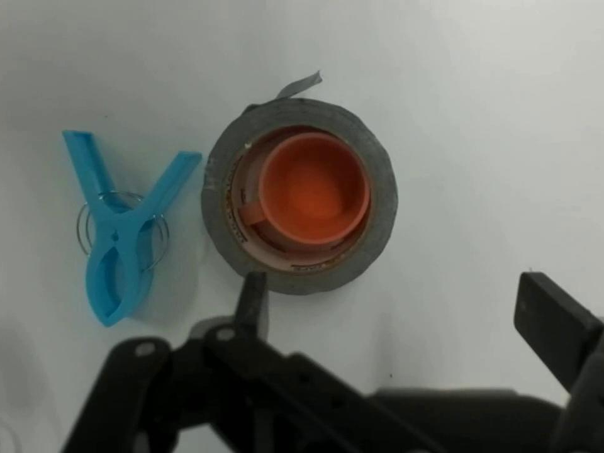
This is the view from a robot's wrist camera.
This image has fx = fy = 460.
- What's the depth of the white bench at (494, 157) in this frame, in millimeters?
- Along the camera's viewing axis, the white bench at (494, 157) is 267 millimeters out.
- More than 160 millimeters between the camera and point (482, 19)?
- Yes
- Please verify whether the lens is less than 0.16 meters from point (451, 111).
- No
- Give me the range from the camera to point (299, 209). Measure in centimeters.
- The estimated depth of point (299, 209) from the camera is 27.3 centimeters.
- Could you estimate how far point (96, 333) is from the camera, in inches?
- Point (96, 333) lies at roughly 12.4 inches from the camera.
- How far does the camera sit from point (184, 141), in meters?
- Along the camera's viewing axis, point (184, 141) is 0.285 meters out.
